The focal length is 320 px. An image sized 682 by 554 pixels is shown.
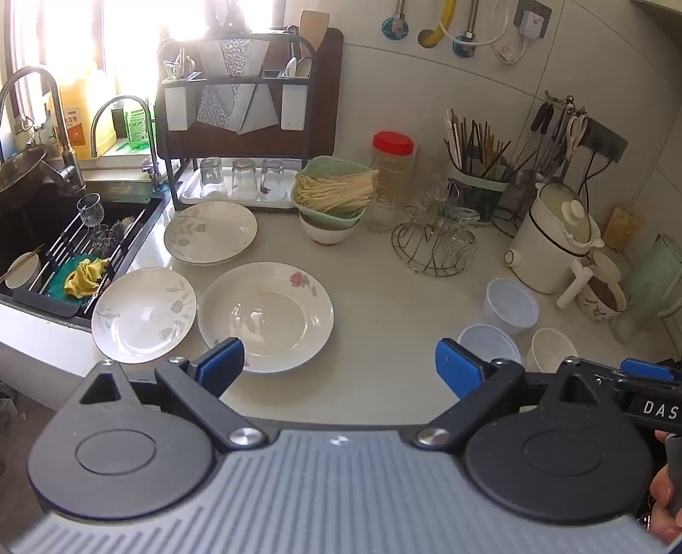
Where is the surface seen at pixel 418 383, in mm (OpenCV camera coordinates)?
(117, 174, 449)

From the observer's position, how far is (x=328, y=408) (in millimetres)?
405

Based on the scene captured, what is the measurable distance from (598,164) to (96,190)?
4.861ft

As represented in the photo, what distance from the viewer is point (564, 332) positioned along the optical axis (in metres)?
0.556

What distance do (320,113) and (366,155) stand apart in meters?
0.176

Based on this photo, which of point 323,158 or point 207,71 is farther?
point 323,158

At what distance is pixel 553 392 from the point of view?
0.073 metres

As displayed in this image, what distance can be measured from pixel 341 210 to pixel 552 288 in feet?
1.661

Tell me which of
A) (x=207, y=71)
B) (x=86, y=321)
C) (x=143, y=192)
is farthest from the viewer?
(x=143, y=192)

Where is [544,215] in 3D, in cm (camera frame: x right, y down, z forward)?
(41.6, -10.6, 55.3)

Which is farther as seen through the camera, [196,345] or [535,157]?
[535,157]

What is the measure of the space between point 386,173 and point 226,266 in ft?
1.138

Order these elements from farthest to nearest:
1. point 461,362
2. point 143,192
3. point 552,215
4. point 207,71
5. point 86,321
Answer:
1. point 143,192
2. point 552,215
3. point 207,71
4. point 86,321
5. point 461,362

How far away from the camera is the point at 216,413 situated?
0.067 meters

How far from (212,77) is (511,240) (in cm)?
78.9

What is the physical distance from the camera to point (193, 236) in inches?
23.40

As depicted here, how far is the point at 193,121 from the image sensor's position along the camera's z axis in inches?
21.10

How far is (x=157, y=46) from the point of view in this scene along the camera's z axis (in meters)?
0.596

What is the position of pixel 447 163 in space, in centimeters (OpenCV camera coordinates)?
(24.3, -23.7, 67.6)

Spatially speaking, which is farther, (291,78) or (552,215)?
(552,215)

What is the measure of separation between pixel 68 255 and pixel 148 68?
55.0cm

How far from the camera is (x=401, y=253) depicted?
0.647m

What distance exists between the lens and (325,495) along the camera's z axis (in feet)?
0.142
